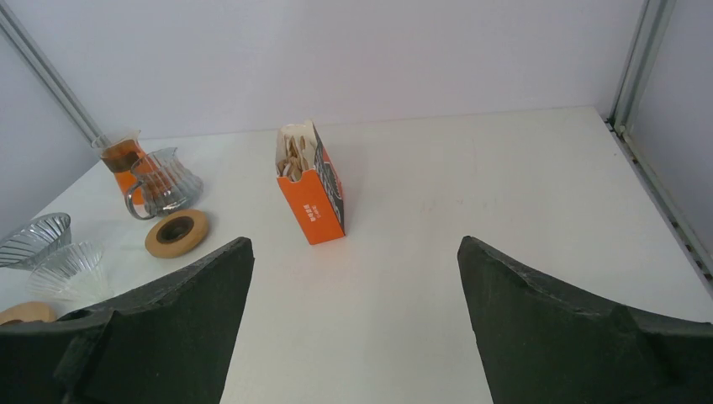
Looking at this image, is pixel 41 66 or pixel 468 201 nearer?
pixel 468 201

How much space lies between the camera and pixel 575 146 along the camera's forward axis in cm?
57.9

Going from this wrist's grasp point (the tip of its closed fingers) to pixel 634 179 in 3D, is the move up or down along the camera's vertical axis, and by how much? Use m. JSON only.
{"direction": "up", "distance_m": 0.048}

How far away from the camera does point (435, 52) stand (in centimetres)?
65.2

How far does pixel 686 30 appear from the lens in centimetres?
49.1

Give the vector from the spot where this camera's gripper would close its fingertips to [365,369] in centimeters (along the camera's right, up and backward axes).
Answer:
(0.8, -15.9, -23.0)

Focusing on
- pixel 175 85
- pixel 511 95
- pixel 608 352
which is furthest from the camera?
pixel 175 85

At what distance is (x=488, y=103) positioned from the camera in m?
0.701

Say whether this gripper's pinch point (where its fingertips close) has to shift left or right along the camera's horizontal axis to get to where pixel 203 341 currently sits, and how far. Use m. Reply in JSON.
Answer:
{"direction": "left", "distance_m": 0.042}

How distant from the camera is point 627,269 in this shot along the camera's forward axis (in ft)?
1.329

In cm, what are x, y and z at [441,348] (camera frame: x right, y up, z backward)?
(8.6, -15.4, -38.1)

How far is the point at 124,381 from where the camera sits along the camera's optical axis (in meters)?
0.066

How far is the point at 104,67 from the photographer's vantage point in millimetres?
798

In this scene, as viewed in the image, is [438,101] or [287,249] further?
[438,101]

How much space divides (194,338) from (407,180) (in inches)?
20.49

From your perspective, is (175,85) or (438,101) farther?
(175,85)

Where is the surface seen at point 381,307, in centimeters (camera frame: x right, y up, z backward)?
(2.6, -12.5, -43.0)

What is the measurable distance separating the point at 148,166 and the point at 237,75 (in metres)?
0.267

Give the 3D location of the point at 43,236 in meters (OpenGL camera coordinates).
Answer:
(-0.504, -0.054, -0.571)

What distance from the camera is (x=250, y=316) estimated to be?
17.92 inches

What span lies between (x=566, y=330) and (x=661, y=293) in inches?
16.41

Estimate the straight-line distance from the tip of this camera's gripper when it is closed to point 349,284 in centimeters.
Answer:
32.6

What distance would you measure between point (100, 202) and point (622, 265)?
883mm

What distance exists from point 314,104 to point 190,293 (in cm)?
71.6

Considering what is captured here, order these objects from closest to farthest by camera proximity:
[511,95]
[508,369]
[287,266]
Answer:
1. [508,369]
2. [287,266]
3. [511,95]

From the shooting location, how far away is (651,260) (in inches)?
16.06

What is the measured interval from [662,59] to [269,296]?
2.211 ft
